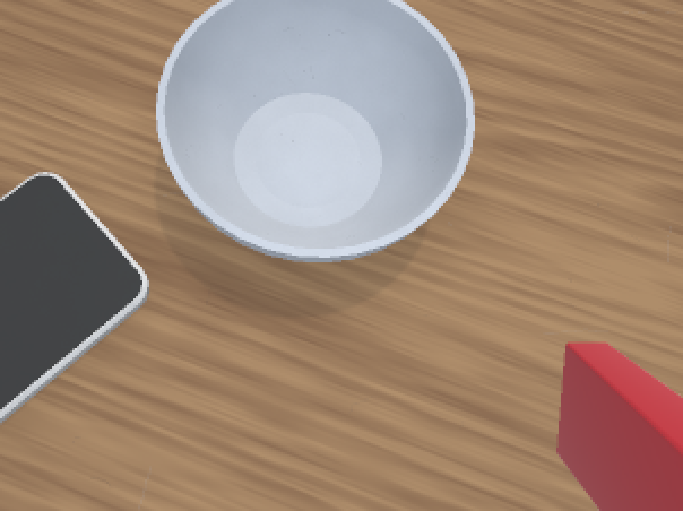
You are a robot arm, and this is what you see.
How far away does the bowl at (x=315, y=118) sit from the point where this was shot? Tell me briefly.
Maybe 30.7 cm.
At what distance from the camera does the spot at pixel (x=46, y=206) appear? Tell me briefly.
Close to 27.7 cm.
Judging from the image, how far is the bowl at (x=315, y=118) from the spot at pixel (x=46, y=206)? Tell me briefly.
~12.0 cm
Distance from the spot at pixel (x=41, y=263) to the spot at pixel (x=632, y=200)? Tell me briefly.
25.0 cm or so.
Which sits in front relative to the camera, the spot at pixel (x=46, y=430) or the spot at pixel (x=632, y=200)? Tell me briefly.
Looks like the spot at pixel (x=46, y=430).
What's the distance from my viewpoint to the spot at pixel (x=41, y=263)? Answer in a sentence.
It's 26.9 cm away.
